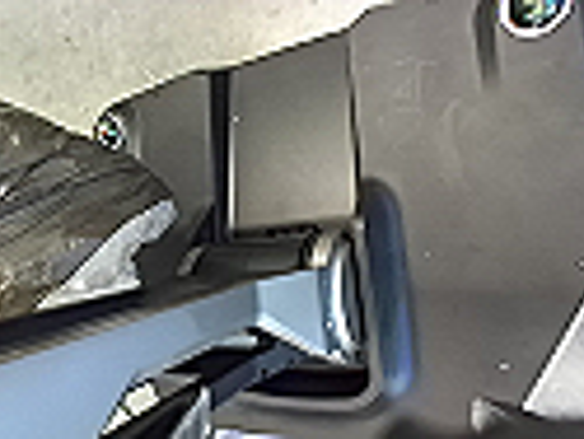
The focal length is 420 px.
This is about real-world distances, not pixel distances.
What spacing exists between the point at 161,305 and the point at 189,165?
350mm

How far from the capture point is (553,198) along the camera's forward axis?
1.210 ft

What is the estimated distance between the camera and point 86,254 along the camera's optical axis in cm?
29.0

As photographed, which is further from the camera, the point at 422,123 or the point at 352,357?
the point at 422,123

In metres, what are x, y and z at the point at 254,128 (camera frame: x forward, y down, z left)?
(0.562, -0.122, 0.050)

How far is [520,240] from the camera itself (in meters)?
0.375

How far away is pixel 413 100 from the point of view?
426mm

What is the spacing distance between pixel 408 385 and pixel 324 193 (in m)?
0.222

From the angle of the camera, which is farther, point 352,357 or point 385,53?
point 385,53

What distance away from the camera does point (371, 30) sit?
1.482 feet

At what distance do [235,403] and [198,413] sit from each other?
16.03 inches

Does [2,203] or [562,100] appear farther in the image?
[562,100]

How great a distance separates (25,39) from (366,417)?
1.278 metres

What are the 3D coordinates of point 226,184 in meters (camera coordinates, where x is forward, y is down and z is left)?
(0.555, -0.046, 0.086)

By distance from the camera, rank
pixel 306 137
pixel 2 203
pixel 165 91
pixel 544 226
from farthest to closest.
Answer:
pixel 165 91
pixel 306 137
pixel 544 226
pixel 2 203

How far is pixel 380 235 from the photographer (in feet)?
1.317

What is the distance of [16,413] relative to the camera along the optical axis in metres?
0.145

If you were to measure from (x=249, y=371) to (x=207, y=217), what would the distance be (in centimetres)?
24.9

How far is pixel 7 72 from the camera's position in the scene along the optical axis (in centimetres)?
117.7

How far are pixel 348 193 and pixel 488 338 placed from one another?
0.202 m

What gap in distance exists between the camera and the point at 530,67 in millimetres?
385

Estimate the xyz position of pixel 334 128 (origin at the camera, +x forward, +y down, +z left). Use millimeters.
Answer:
(502, -108, -50)

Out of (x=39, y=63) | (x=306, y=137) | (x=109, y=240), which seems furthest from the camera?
(x=39, y=63)
